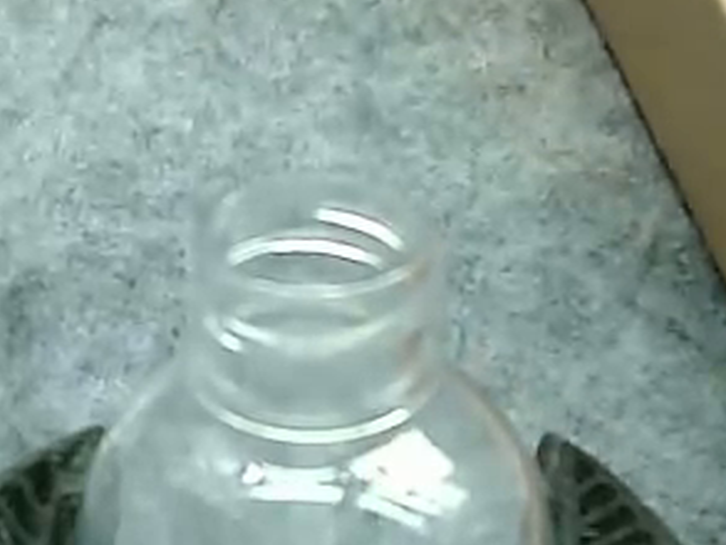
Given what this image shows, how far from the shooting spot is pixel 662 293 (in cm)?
19.5

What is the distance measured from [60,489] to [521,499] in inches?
1.83

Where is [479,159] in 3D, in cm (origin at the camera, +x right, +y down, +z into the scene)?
(2.0, -2.0, 20.2)

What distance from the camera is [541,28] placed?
212 millimetres

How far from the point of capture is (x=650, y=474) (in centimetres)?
18.5

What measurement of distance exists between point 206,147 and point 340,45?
0.105 ft

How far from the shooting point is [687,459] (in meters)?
0.19

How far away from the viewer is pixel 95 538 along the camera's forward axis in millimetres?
113

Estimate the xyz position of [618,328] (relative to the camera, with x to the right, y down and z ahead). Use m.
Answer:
(0.042, 0.009, 0.193)

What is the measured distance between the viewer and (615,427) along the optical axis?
188 mm

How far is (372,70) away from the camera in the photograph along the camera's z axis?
20.7cm

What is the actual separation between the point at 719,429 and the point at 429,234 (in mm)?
56

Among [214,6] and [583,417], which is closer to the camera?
[583,417]

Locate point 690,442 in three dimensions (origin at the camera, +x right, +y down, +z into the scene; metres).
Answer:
(0.052, 0.027, 0.187)

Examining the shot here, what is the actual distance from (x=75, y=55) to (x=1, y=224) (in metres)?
0.04

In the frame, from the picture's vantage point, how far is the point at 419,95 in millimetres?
206

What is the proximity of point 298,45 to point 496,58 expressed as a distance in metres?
0.04

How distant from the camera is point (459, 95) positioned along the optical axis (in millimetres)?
206

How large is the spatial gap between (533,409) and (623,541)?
0.259 ft
